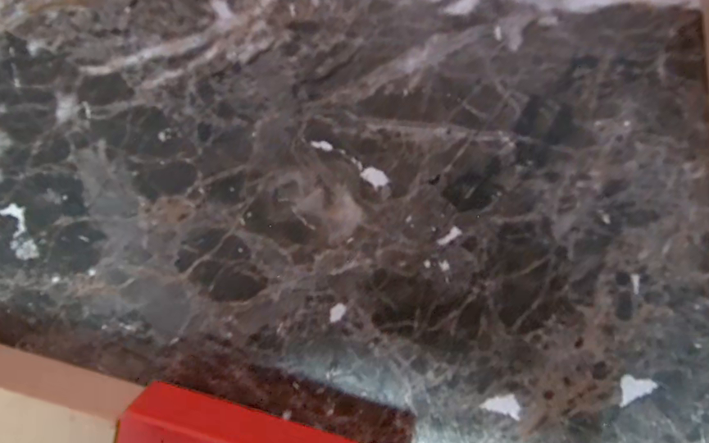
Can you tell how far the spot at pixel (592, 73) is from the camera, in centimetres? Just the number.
10.9

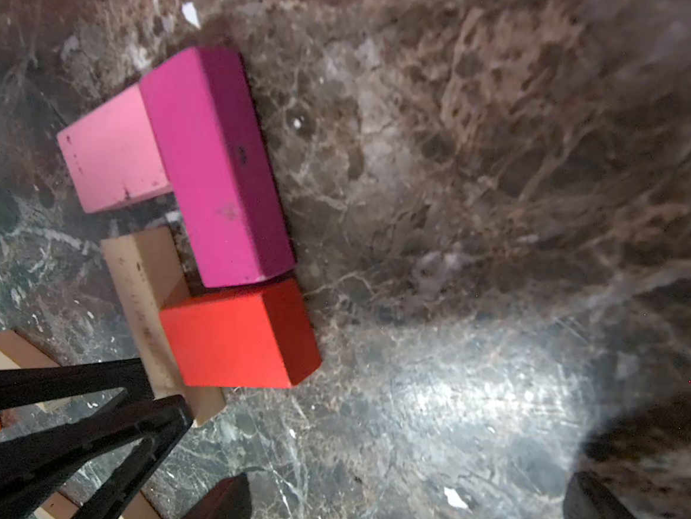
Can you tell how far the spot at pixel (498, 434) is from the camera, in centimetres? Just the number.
10.2

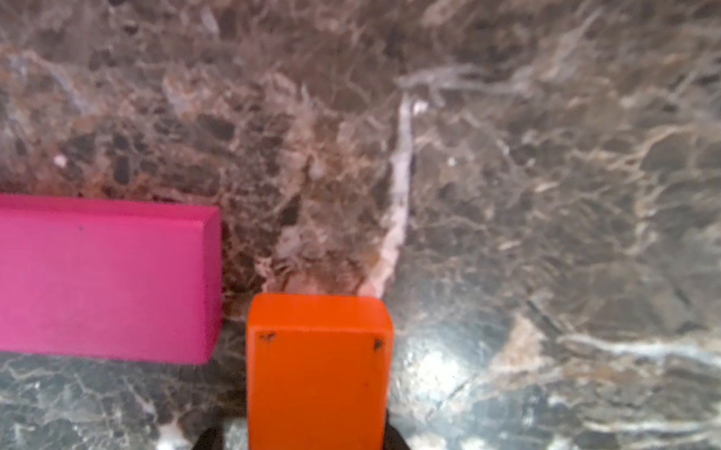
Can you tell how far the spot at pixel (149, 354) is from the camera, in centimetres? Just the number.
6.6

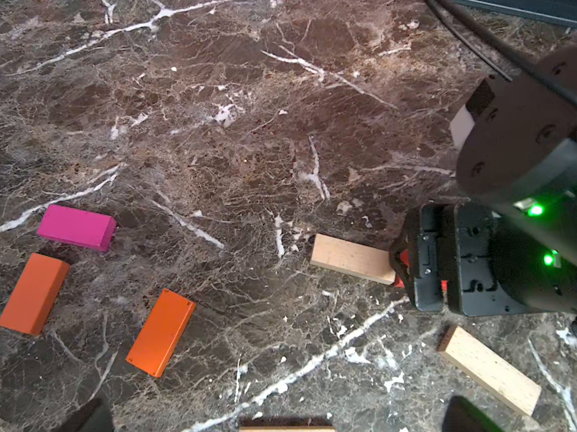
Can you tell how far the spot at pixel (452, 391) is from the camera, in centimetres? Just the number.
28.8

